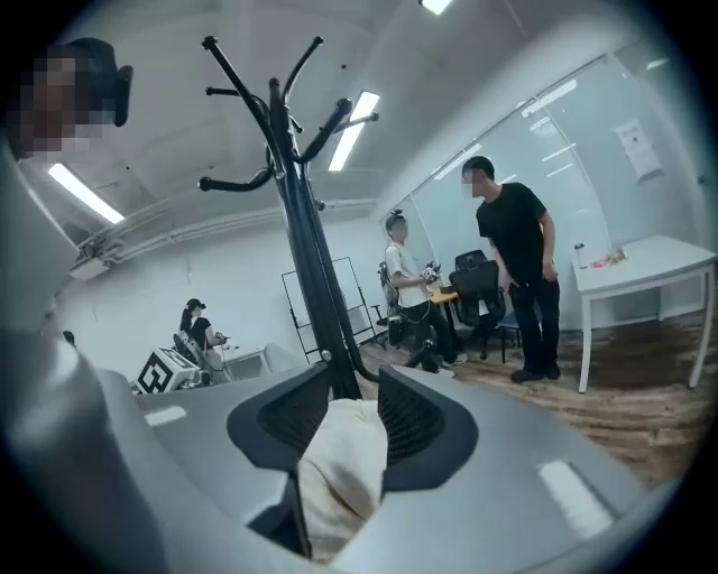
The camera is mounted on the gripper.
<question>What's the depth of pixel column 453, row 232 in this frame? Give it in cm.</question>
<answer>Approximately 216.1 centimeters.</answer>
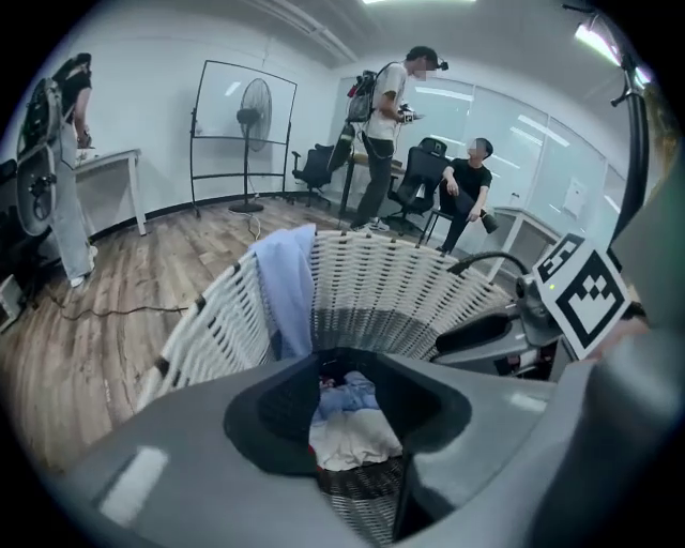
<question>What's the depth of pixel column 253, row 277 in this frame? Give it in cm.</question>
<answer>Approximately 15.9 centimeters.</answer>
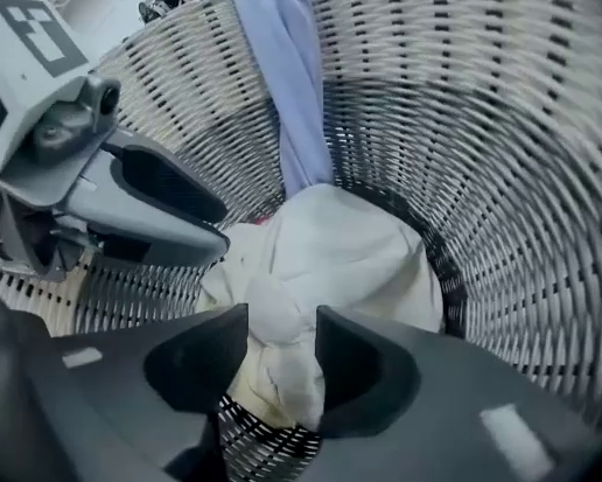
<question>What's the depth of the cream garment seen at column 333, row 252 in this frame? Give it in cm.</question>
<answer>Approximately 16.9 centimeters.</answer>
